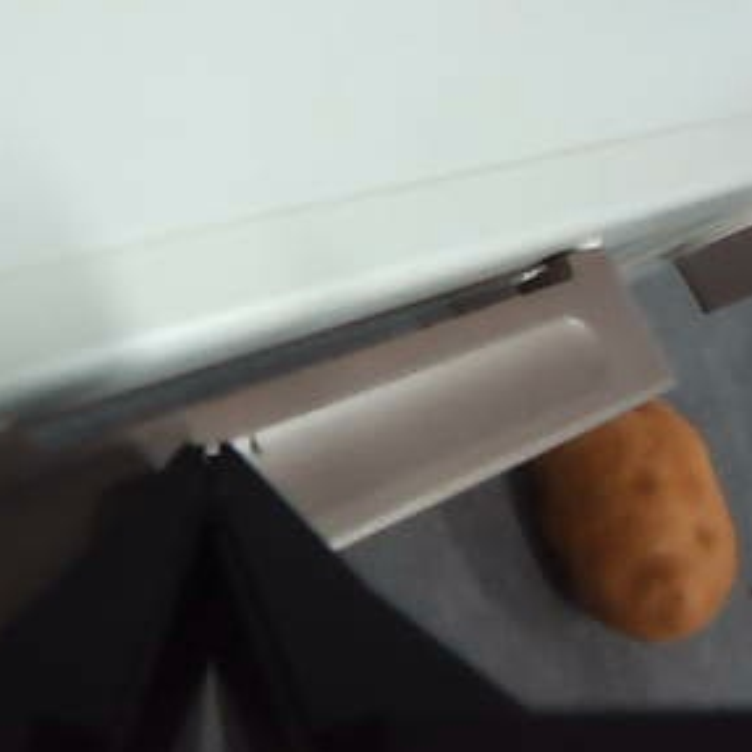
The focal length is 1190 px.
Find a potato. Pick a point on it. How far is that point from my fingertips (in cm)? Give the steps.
Where the fingertips would meet: pixel (215, 531), depth ≈ 12.3 cm
Potato: pixel (632, 507), depth ≈ 40.5 cm
Ahead = object depth - fingertip depth = 40.5 - 12.3 = 28.2 cm
Right of the fingertips ≈ 14.4 cm
Down from the fingertips ≈ 5.9 cm
Total distance = √(ahead² + right² + down²) = √(28.2² + 14.4² + 5.9²) = 32.2 cm
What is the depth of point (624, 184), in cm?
18.8
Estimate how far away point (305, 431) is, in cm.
15.1
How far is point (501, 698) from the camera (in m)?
0.081
